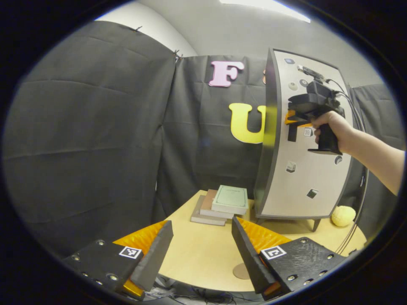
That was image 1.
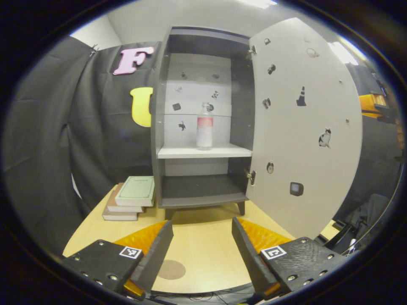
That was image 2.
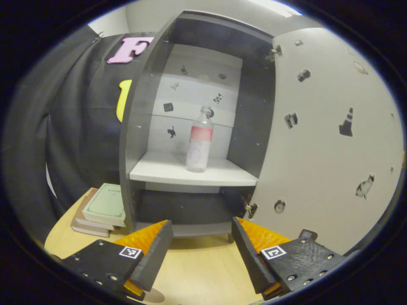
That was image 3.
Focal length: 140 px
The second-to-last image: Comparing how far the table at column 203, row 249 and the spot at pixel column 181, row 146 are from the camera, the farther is the spot at pixel column 181, row 146.
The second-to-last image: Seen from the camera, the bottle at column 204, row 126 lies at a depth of 50.5 cm.
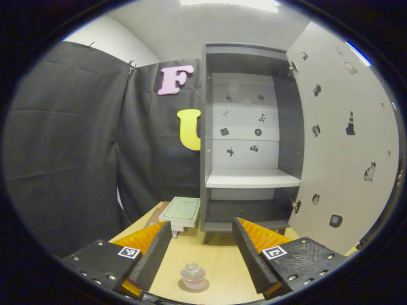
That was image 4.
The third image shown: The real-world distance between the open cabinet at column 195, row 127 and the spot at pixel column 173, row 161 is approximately 16.6 cm.
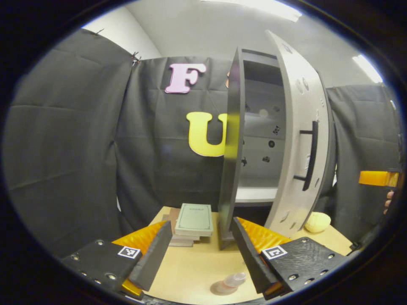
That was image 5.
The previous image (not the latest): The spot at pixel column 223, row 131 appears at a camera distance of 70.8 cm.
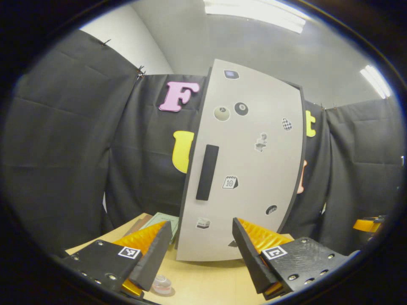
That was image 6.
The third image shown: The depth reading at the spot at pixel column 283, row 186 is 27.7 cm.
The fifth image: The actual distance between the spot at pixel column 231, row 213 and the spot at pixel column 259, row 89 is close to 73.1 cm.
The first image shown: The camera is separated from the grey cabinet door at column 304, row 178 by 40.4 cm.
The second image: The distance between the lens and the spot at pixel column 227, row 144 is 71.7 cm.
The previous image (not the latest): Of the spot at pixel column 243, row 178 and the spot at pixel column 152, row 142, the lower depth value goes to the spot at pixel column 243, row 178.
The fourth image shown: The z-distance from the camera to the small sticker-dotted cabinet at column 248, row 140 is 69.1 cm.
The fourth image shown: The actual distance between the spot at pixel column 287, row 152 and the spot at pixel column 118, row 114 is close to 117.8 cm.
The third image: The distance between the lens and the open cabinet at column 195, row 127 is 36.5 cm.
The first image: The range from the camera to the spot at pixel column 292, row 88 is 38.4 cm.
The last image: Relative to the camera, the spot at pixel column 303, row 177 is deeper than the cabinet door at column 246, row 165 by 38.3 cm.
